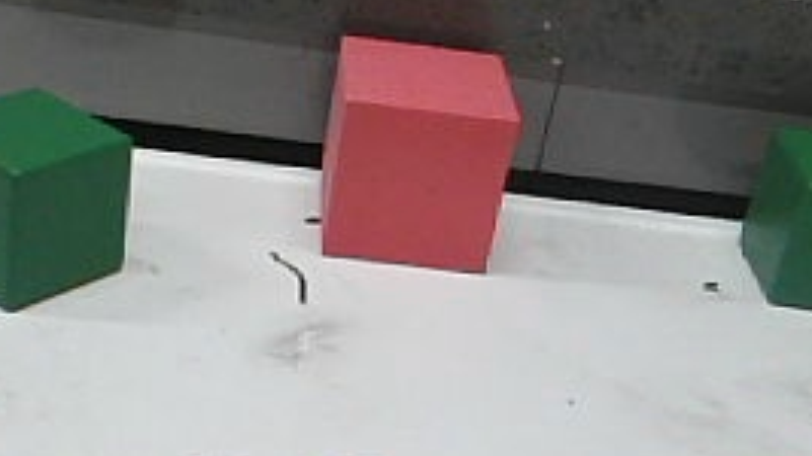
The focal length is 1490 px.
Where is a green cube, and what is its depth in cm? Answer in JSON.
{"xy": [25, 180], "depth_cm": 44.6}
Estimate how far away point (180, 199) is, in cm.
54.7
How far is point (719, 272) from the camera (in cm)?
55.2
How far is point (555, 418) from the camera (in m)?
0.454
